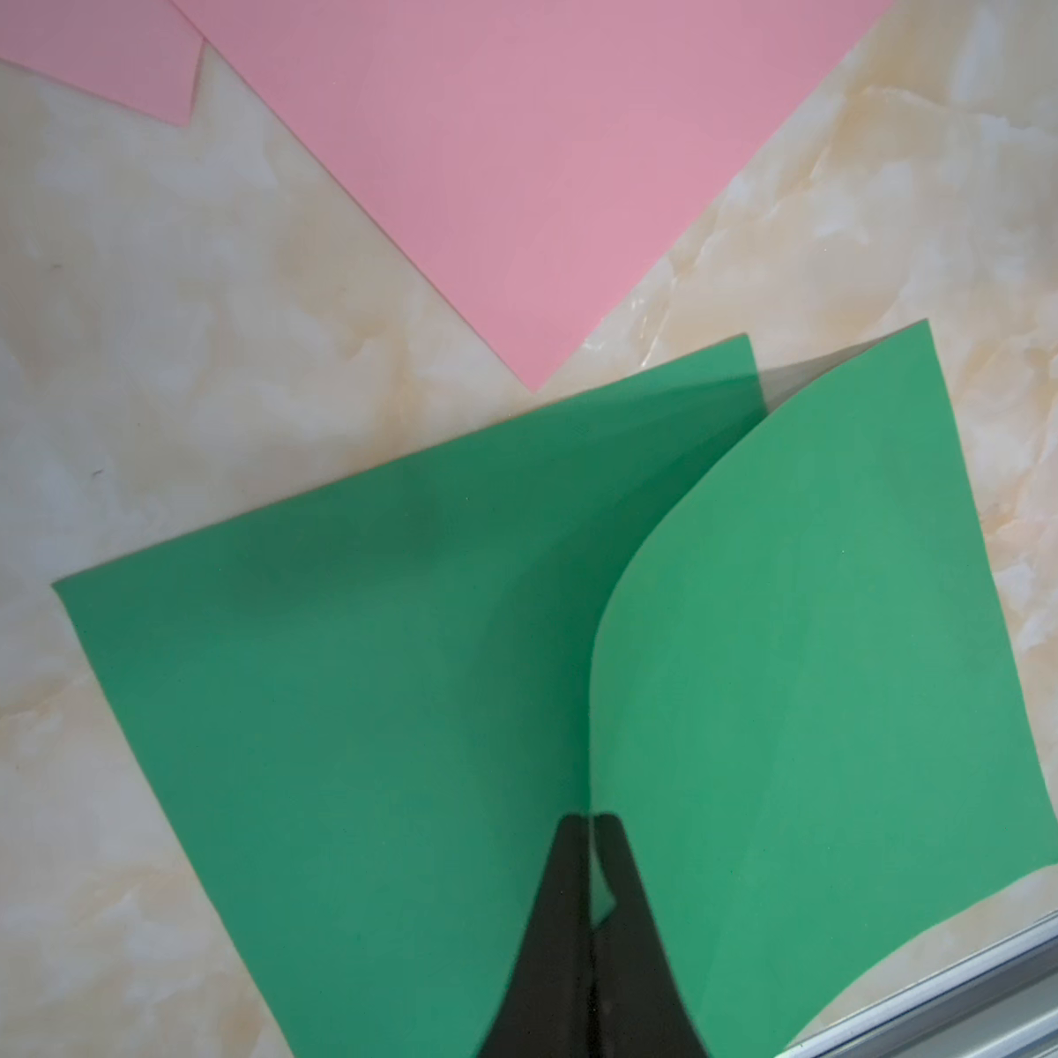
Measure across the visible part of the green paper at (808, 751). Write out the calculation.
True size ≈ 16.3 cm
Opposite edges: (730, 451), (866, 969)
Apparent size = √((866 − 730)² + (969 − 451)²) = 536 px
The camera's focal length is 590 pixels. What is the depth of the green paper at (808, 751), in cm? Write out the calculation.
Distance from the camera = focal length × true size / apparent size = 590 × 16.3 / 536 = 17.9 cm
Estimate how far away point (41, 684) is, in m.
0.15
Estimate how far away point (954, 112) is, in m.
0.17
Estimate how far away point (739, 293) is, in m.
0.16
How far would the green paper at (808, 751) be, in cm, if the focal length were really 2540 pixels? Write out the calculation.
Distance from the camera = focal length × true size / apparent size = 2540 × 16.3 / 536 = 77.2 cm
